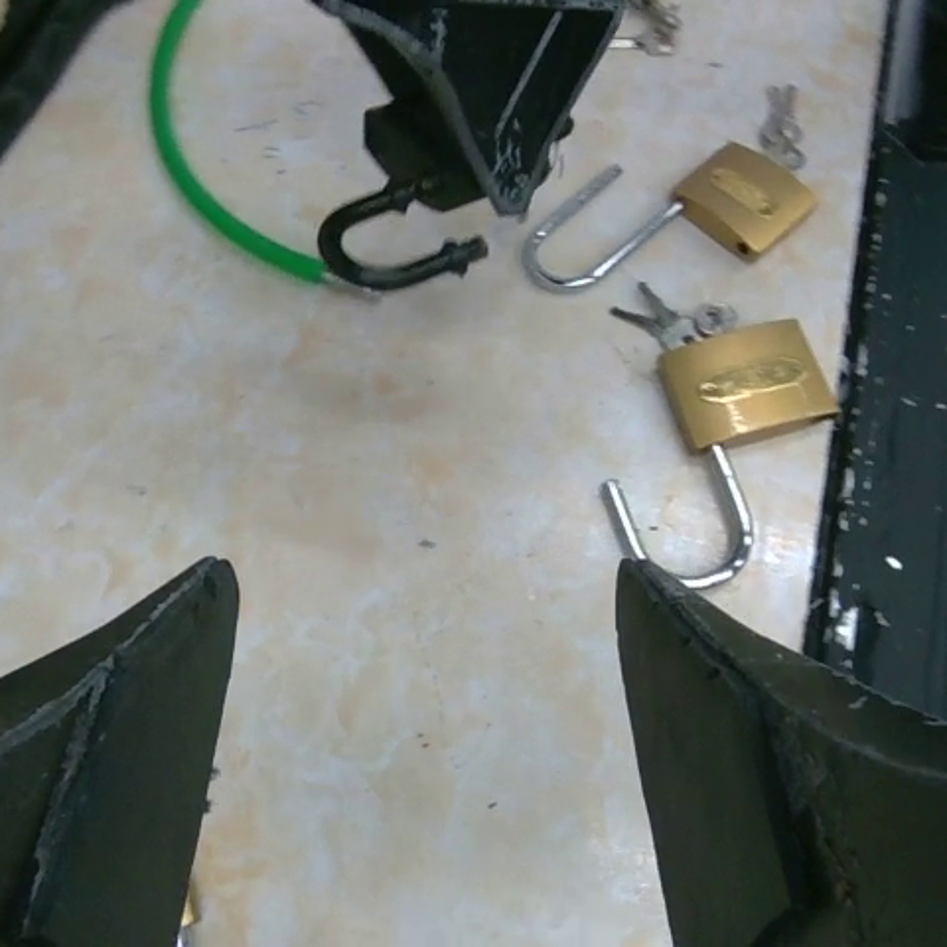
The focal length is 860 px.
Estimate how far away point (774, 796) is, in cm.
8.9
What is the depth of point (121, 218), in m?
0.476
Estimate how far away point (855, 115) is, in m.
0.449
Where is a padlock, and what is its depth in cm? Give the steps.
Position in the image: (744, 198)
Opposite edges: (703, 164), (785, 235)
Size in the image = √((785 − 703)² + (235 − 164)²) = 108 px
Actual size ≈ 5.6 cm
Distance from the camera = focal length × actual size / size in the image = 860 × 5.6 / 108 = 44.6 cm
